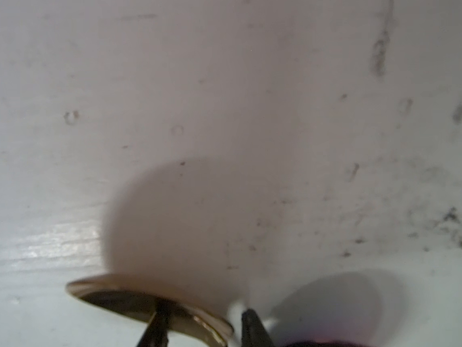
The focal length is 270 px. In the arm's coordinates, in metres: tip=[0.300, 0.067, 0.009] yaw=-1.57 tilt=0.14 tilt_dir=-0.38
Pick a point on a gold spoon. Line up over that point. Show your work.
Gold spoon: at (114, 297)
Where the gripper would land: (200, 324)
Offset right in the picture ~ -0.028 m
Offset up in the picture ~ 0.014 m
Picture right, in the arm's axes = (cos(yaw), sin(yaw)) = (cos(-1.57), sin(-1.57)) = (0.001, -1.000)
Picture up, in the arm's axes = (-sin(yaw), cos(yaw)) = (1.000, 0.001)
Move = offset right * picture right + offset up * picture up = -0.028 * (0.001, -1.000) + 0.014 * (1.000, 0.001) = (0.014, 0.028) m
Goal = tip + move = (0.300, 0.067) + (0.014, 0.028) = (0.314, 0.095) m
Length of the move = sqrt(0.014**2 + 0.028**2) = 0.031 m
Lined up to begin with (within 0.02 m)? 0.031 >= 0.02, so no
